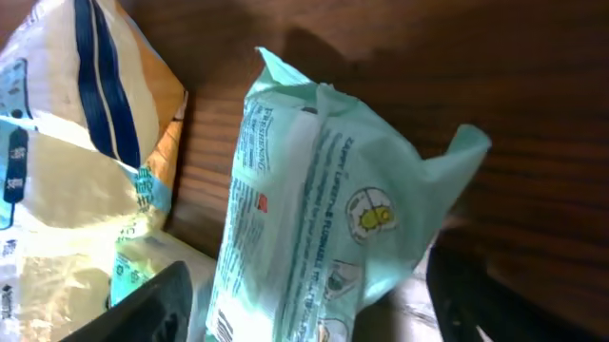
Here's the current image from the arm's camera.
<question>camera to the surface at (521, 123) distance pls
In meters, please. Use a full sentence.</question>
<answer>The surface at (521, 123) is at a depth of 0.079 m.</answer>
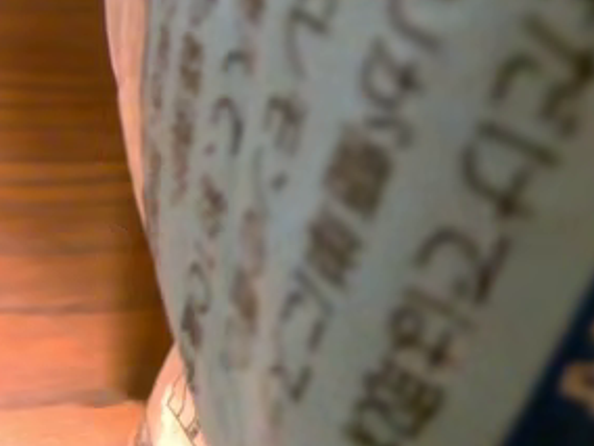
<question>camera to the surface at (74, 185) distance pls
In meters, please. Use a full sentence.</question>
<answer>The surface at (74, 185) is at a depth of 0.195 m.</answer>
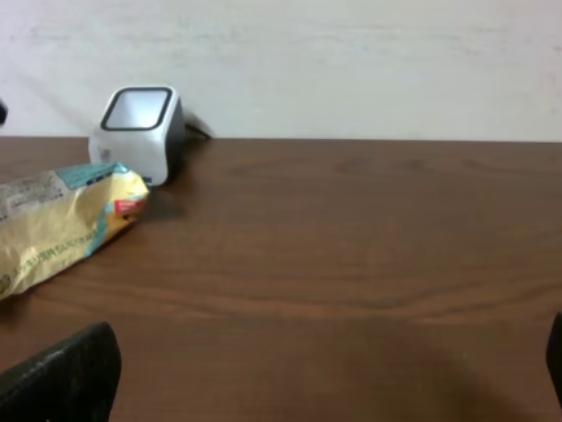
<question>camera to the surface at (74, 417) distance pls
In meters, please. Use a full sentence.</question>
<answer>The surface at (74, 417) is at a depth of 0.081 m.</answer>
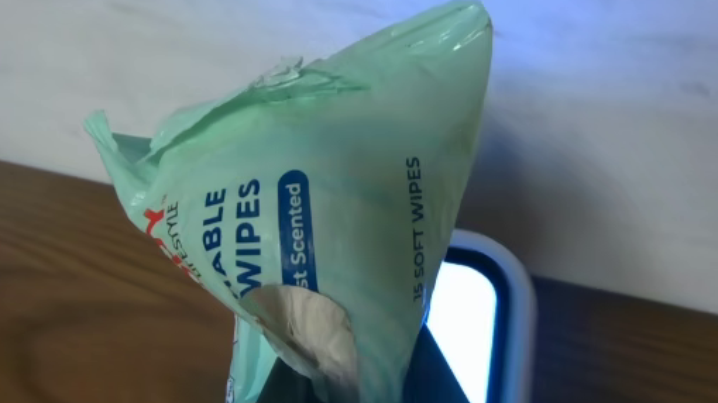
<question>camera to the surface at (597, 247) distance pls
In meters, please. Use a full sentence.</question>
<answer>The surface at (597, 247) is at a depth of 0.228 m.</answer>
